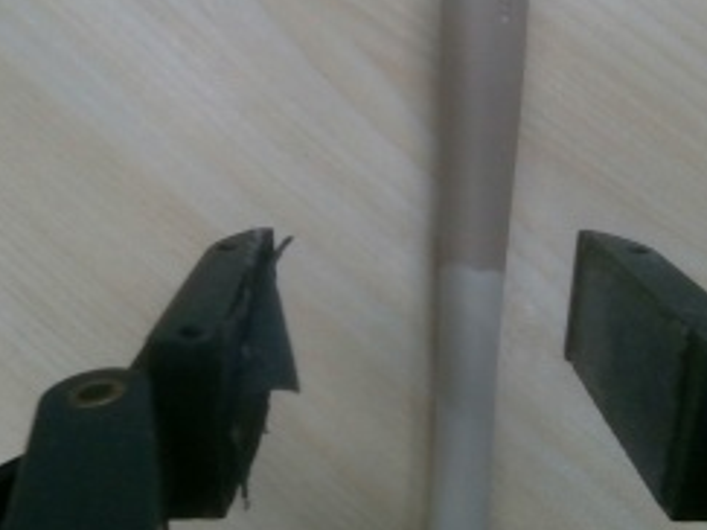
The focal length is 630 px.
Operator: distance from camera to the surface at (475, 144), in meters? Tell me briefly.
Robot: Around 0.163 m.
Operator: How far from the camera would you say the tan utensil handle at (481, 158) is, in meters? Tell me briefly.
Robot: It's 0.163 m away.
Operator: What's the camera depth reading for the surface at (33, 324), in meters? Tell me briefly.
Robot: About 0.158 m.
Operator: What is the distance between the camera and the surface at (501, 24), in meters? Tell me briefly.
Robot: It's roughly 0.173 m from the lens.
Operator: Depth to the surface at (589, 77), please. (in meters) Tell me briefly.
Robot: Depth: 0.173 m.
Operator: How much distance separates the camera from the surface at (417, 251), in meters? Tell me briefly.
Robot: The surface at (417, 251) sits about 0.164 m away.
